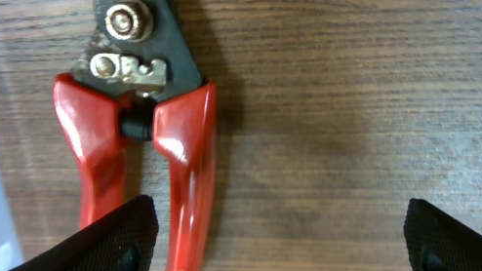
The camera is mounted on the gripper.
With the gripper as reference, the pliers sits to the left.
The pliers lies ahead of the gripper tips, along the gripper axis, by two centimetres.
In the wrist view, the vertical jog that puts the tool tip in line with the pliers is three centimetres up.
